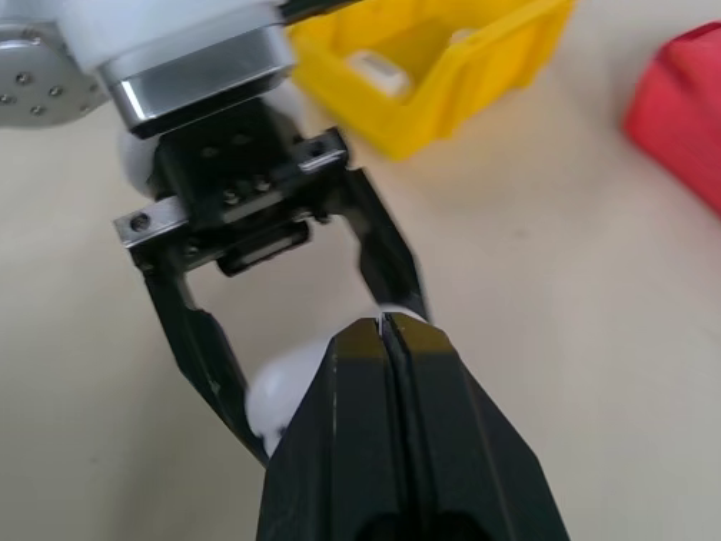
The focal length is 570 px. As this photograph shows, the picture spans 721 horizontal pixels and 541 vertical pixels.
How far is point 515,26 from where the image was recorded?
0.346m

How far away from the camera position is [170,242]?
16.3 cm

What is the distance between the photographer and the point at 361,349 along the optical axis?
0.253ft

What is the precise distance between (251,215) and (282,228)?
1.7 centimetres

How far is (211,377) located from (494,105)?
0.319 m

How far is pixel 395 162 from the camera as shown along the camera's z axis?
0.360 m

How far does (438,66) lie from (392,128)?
1.66 inches

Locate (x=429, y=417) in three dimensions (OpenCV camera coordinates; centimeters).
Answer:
(0.8, 1.7, 6.4)

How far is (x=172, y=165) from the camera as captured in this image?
15.4cm

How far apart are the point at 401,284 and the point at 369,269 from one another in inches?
0.59

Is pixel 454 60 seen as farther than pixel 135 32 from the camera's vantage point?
Yes

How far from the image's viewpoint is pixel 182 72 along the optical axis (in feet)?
0.443

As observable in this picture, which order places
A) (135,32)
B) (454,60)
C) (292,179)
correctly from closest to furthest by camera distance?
(135,32) < (292,179) < (454,60)

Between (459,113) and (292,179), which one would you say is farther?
(459,113)

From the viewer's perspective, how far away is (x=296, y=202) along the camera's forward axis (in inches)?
6.87

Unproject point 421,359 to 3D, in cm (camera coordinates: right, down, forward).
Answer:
(0.8, 1.2, 7.3)

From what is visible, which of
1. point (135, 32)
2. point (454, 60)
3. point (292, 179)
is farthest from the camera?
point (454, 60)

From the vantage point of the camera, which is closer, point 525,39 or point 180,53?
point 180,53

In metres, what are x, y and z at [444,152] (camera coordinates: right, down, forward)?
(0.054, -0.077, 0.372)

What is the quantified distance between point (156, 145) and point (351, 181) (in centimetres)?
5.7

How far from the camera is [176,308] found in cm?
16.2

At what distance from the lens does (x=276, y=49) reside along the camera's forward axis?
14.2cm

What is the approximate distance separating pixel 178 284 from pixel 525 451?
0.125m
